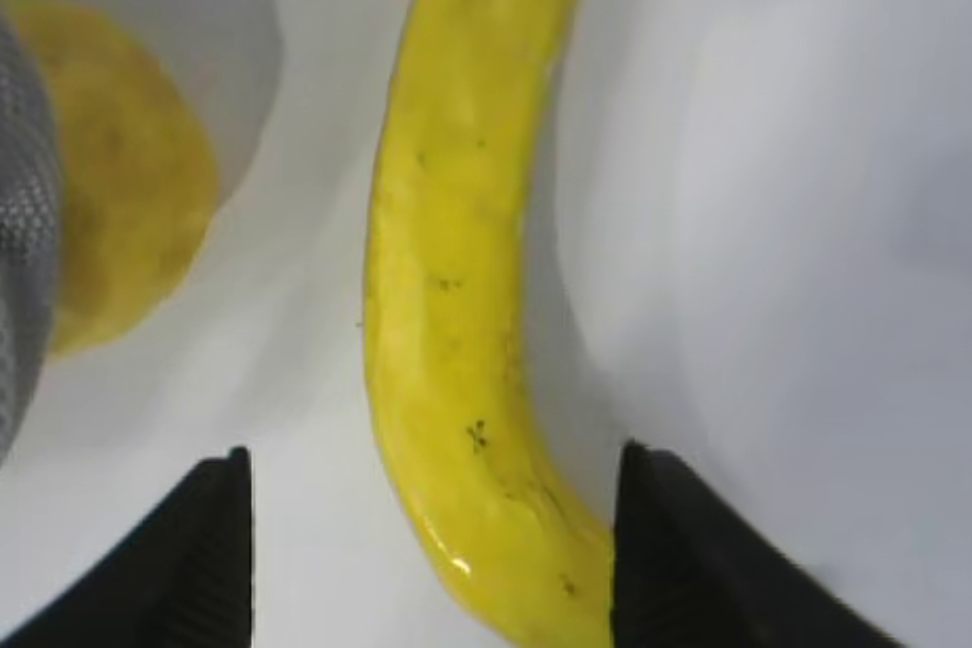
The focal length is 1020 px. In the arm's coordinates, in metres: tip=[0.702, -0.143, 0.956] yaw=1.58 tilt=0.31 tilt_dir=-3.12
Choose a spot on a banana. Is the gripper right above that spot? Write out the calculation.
Banana: at (476, 286)
Spot straight below the gripper: (421, 370)
Error right in the image ~ 0.012 m
Error up in the image ~ 0.018 m
Image right, in the arm's axes = (cos(yaw), sin(yaw)) = (cos(1.58), sin(1.58)) = (-0.009, 1.000)
Image up, in the arm's axes = (-sin(yaw), cos(yaw)) = (-1.000, -0.009)
Move = error right * image right + error up * image up = 0.012 * (-0.009, 1.000) + 0.018 * (-1.000, -0.009) = (-0.018, 0.012) m
Goal = tip + move = (0.702, -0.143) + (-0.018, 0.012) = (0.684, -0.131) m
Length of the move = sqrt((-0.018)**2 + 0.012**2) = 0.022 m
Lined up (within 0.02 m)? 0.022 >= 0.02, so no
